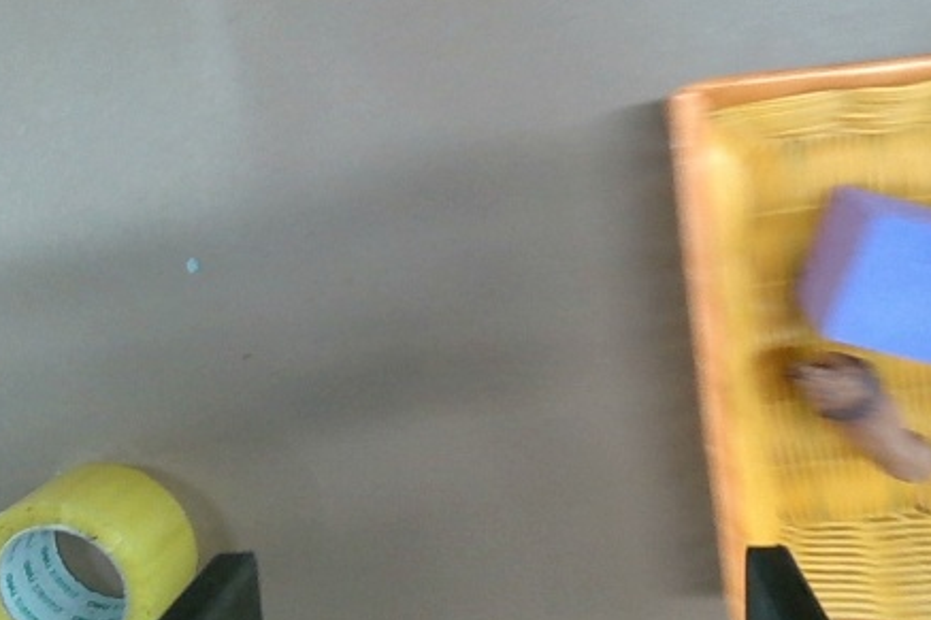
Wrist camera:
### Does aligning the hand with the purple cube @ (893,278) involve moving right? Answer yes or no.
Yes.

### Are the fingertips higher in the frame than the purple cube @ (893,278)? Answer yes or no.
No.

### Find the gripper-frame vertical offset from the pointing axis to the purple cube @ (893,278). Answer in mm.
Up: 29 mm.

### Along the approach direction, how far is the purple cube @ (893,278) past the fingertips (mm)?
~205 mm.

